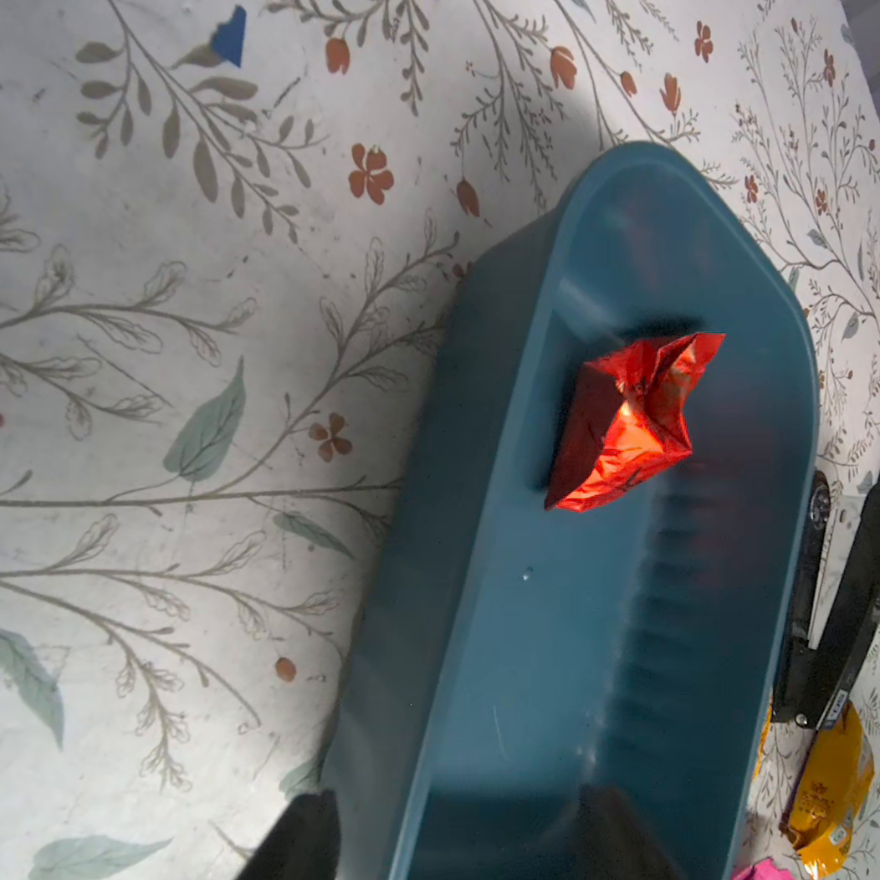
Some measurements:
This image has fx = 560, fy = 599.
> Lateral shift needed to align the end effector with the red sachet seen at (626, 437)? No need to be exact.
6 centimetres to the right
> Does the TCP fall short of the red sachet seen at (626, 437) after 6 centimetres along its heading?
Yes
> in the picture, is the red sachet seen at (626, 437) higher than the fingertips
Yes
